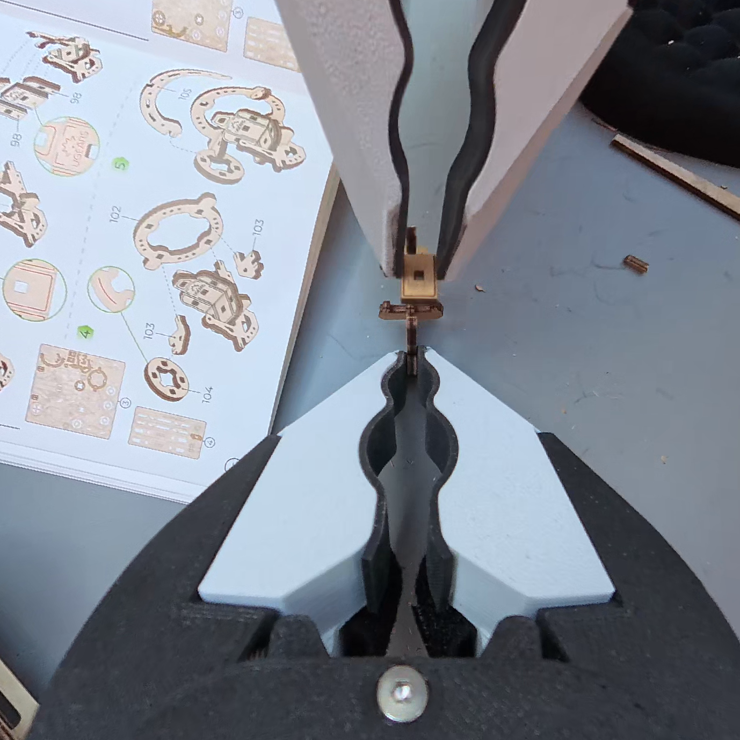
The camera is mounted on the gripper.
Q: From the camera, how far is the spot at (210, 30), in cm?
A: 17.1 cm
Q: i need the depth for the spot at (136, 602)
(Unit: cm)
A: 6.6 cm
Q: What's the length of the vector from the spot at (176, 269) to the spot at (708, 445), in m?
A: 0.198 m
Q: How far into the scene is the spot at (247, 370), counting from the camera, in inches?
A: 5.9 in
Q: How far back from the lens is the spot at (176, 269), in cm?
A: 15.2 cm
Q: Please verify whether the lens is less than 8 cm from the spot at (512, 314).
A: No
